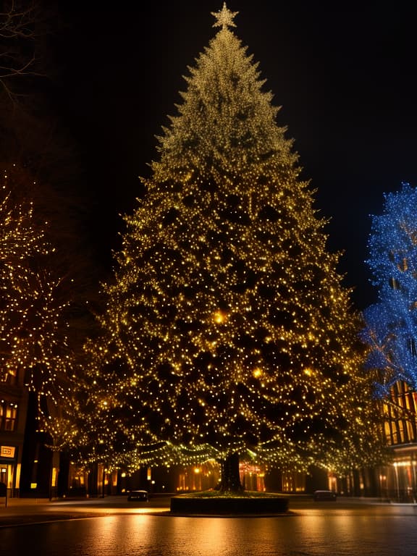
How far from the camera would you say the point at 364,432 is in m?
21.9

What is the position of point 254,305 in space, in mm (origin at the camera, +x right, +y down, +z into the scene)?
(1782, 1053, 21203)

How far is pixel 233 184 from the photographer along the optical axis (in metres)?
23.4

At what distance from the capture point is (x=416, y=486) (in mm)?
46125

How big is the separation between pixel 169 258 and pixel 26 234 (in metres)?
6.66

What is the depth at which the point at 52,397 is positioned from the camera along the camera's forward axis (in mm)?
24469

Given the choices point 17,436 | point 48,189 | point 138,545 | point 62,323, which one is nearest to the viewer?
point 138,545

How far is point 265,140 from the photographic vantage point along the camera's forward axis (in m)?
24.2

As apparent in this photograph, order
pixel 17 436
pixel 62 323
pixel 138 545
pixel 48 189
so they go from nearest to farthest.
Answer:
pixel 138 545, pixel 48 189, pixel 62 323, pixel 17 436

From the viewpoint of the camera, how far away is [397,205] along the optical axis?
31.9 m

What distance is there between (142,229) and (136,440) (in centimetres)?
885

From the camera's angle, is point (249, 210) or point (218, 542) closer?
point (218, 542)

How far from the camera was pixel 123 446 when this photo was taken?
21688 millimetres

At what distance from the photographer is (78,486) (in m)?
52.2

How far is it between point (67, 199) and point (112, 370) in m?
7.10

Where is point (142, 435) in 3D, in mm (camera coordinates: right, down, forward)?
(-2542, 6109, 21219)

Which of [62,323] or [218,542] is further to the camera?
[62,323]

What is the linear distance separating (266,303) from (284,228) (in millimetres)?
3503

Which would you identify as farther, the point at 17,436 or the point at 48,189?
the point at 17,436

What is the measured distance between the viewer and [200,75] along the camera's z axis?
26234 mm

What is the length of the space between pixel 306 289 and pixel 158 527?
1075 cm

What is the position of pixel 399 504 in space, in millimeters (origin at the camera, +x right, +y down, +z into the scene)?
(13582, 16108, 38938)

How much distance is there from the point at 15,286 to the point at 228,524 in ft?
34.7
